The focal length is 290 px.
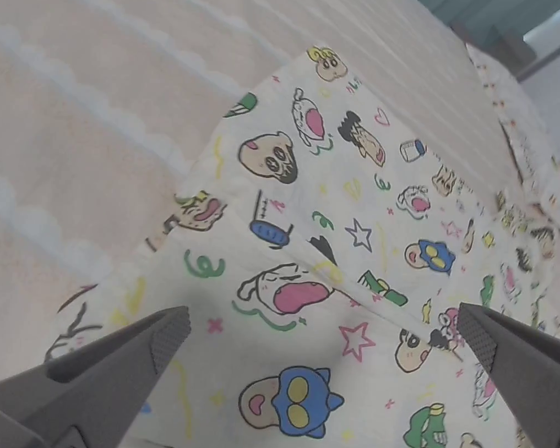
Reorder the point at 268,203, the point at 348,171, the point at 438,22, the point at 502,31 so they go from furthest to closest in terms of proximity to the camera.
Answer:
the point at 502,31, the point at 438,22, the point at 348,171, the point at 268,203

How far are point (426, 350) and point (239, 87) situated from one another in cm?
24.6

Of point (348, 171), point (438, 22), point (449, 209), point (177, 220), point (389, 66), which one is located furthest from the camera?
point (438, 22)

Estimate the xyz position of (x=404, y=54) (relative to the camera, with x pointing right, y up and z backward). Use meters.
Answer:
(0.232, 0.317, -0.441)

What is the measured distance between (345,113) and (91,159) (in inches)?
8.57

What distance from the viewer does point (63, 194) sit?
12.9 cm

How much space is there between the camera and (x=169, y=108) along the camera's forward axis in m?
0.17

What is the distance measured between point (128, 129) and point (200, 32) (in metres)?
0.12

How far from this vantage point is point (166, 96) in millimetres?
176

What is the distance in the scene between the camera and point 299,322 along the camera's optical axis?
16.1 centimetres

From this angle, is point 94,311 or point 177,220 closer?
point 94,311

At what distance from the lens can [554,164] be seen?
0.50 meters

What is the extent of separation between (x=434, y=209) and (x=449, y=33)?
41.88 inches

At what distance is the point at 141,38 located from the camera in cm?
17.9

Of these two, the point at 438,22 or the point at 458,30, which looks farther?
the point at 458,30

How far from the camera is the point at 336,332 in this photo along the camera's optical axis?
0.552 feet

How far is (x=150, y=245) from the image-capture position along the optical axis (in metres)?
0.14

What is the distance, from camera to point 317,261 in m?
0.18

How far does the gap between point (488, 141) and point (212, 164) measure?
2.045ft

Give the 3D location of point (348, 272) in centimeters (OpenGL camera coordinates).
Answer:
(4.7, -3.4, -19.7)

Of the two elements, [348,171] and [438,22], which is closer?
[348,171]

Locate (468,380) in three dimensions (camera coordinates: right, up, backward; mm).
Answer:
(160, -148, -210)

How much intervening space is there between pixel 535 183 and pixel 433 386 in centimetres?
60.2
